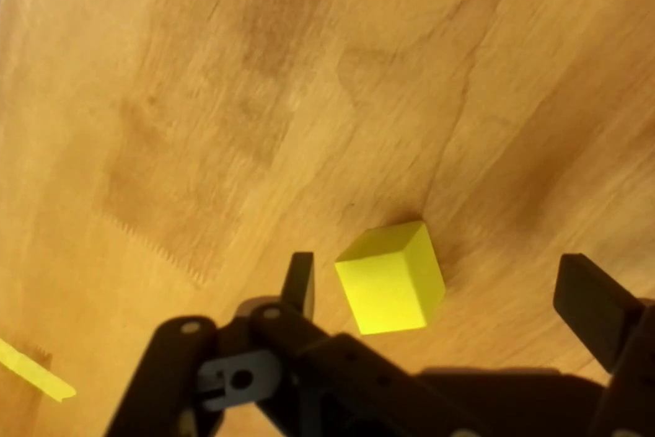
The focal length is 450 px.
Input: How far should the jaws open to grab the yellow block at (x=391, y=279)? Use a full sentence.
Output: In reality, the yellow block at (x=391, y=279) is 4.1 centimeters wide.
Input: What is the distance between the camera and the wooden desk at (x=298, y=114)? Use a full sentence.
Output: The scene depth at the wooden desk at (x=298, y=114) is 18.7 centimeters.
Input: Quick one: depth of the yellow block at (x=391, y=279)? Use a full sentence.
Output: Measured from the camera, the yellow block at (x=391, y=279) is 17.1 centimeters away.
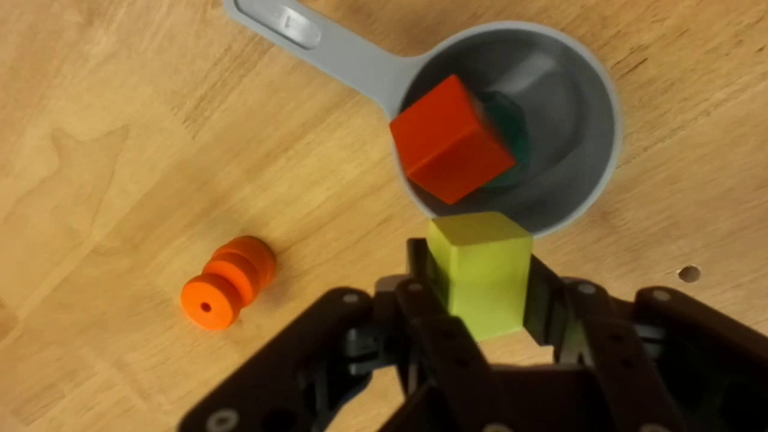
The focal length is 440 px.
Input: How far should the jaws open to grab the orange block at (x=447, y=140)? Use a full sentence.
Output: In reality, the orange block at (x=447, y=140) is 3.3 centimeters wide.
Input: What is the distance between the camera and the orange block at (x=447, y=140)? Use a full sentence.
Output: The scene depth at the orange block at (x=447, y=140) is 15.5 centimeters.
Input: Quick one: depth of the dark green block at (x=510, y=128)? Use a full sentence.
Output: Measured from the camera, the dark green block at (x=510, y=128) is 19.9 centimeters away.
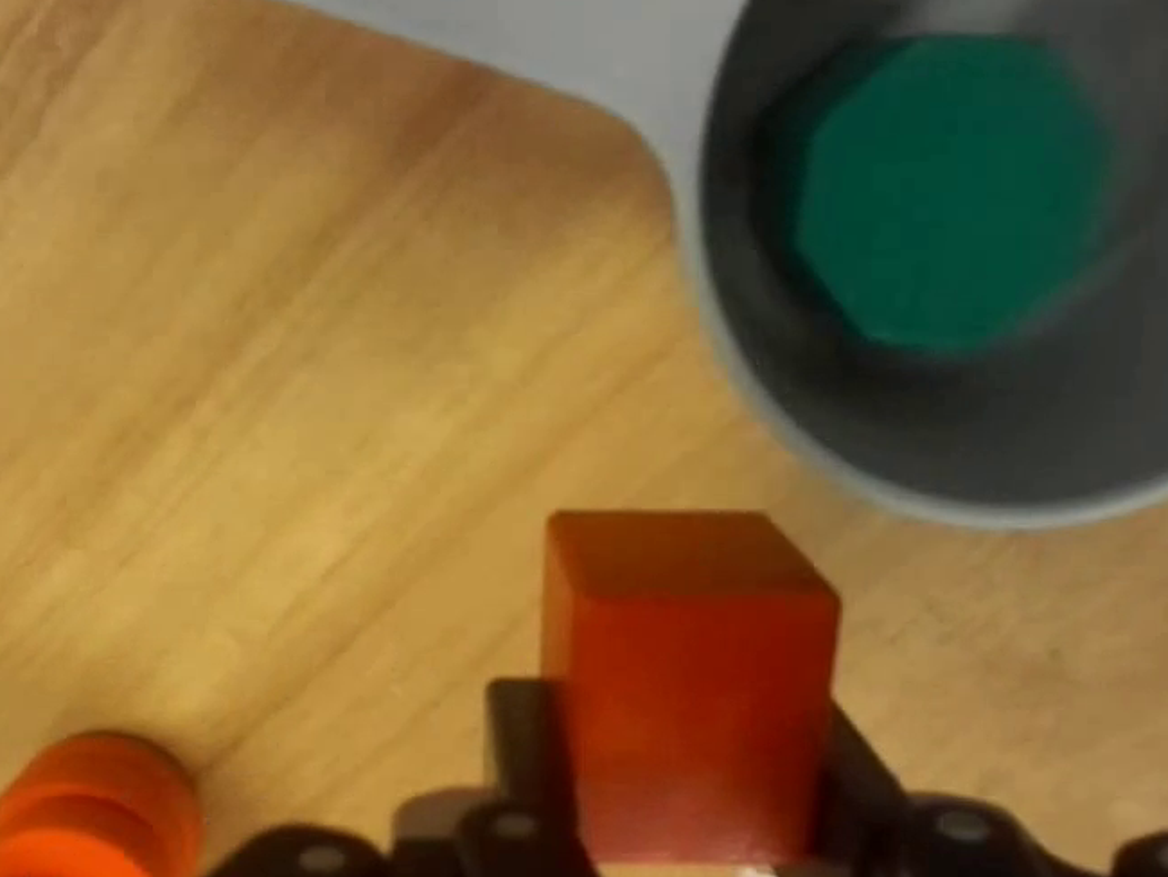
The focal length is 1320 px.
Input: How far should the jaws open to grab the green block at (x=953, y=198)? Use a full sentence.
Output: In reality, the green block at (x=953, y=198) is 3.9 centimeters wide.
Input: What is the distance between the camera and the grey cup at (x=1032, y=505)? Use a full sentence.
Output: The scene depth at the grey cup at (x=1032, y=505) is 16.6 centimeters.
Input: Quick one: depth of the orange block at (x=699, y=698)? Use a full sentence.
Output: Measured from the camera, the orange block at (x=699, y=698) is 14.2 centimeters away.
